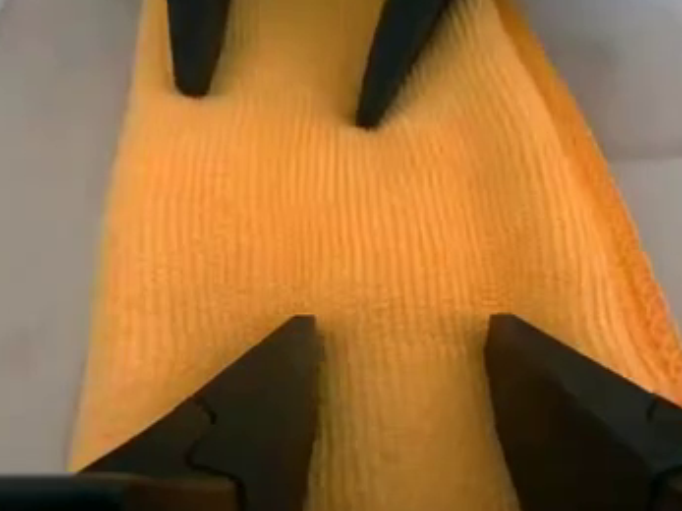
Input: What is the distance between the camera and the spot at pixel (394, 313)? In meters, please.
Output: The depth is 0.111 m.
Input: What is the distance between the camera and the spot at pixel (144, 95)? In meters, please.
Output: The depth is 0.143 m.
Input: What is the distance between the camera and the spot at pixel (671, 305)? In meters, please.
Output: The depth is 0.116 m.
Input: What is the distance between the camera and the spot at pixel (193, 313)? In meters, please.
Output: The depth is 0.113 m.
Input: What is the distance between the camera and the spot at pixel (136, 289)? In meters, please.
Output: The depth is 0.115 m.
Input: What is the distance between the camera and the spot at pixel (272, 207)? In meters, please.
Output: The depth is 0.126 m.
